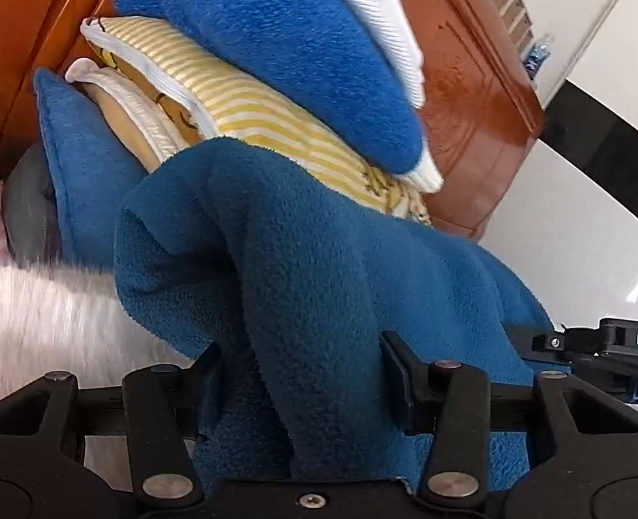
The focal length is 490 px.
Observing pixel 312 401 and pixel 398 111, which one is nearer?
pixel 312 401

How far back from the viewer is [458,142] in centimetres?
110.1

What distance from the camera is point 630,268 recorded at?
1652 mm

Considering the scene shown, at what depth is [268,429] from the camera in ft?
0.375

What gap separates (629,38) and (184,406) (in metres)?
2.285

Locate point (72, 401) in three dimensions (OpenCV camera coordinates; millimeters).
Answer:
(-48, 28, 83)

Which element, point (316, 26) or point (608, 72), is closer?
point (316, 26)

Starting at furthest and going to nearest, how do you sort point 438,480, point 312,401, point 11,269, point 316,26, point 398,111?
point 398,111 > point 316,26 > point 11,269 > point 312,401 > point 438,480

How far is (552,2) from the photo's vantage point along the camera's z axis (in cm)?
133.3

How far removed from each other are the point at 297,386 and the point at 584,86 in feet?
7.025

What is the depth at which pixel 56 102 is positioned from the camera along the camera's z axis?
12.69 inches

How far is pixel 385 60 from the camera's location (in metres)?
0.361

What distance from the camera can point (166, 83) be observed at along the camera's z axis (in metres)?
0.293

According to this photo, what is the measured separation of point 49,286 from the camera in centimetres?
19.4

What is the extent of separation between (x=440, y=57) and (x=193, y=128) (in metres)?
0.693

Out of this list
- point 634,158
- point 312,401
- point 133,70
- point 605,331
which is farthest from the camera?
point 634,158

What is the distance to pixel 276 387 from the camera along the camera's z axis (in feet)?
0.359

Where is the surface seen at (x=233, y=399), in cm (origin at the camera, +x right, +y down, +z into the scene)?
(-2.1, 3.5, 11.6)

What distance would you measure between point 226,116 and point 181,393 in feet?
0.676

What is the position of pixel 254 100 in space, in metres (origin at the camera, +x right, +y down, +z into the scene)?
(-0.040, -0.098, 0.288)

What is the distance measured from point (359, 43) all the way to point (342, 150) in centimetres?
8.8

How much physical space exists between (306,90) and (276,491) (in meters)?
0.300

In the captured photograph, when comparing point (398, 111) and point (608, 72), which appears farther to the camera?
point (608, 72)
